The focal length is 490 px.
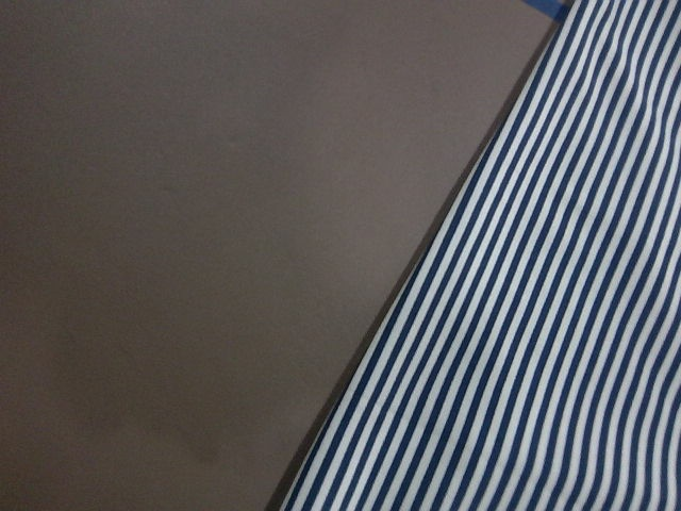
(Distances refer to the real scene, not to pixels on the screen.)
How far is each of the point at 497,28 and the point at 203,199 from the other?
0.506 ft

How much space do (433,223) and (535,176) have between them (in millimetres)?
50

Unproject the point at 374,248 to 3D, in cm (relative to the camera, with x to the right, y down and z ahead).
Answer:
(1.4, -0.4, 20.5)

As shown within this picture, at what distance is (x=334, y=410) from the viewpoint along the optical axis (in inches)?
7.51

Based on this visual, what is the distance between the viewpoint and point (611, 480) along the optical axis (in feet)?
0.633

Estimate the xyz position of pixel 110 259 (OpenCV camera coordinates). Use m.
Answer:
(-0.092, 0.000, 0.198)

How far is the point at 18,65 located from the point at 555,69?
0.235 metres

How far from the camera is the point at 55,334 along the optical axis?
0.628 ft

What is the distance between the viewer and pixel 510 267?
0.671 ft

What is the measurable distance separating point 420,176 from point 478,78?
0.054 metres

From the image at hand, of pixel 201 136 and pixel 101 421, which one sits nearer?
pixel 101 421

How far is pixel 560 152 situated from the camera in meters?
0.216

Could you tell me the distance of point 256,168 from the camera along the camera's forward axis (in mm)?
208

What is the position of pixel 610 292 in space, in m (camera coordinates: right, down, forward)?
(0.113, 0.014, 0.207)

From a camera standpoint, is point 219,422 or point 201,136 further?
point 201,136

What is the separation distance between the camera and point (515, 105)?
220 mm

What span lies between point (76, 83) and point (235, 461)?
16.9cm

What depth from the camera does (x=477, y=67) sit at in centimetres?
22.3

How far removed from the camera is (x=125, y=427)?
187 mm

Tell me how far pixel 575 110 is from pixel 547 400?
12.7 centimetres
